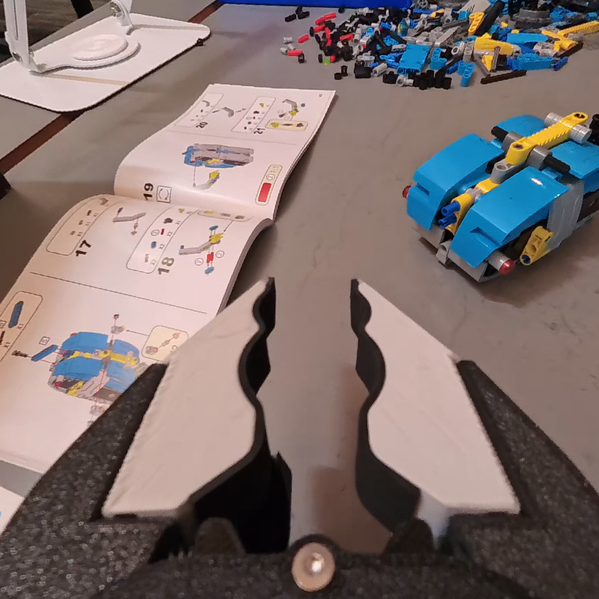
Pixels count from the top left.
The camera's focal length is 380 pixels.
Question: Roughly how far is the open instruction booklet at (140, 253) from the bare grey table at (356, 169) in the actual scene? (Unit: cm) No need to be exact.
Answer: ~17 centimeters

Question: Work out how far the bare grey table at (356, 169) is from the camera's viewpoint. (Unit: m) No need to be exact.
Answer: Roughly 0.30 meters.

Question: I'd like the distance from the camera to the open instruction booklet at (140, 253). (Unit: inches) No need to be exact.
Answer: About 9 inches.

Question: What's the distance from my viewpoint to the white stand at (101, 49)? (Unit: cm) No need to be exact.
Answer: It's 46 centimeters away.

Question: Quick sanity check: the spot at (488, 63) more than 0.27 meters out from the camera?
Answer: Yes

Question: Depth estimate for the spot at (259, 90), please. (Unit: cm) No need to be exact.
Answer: Roughly 39 centimeters from the viewpoint.

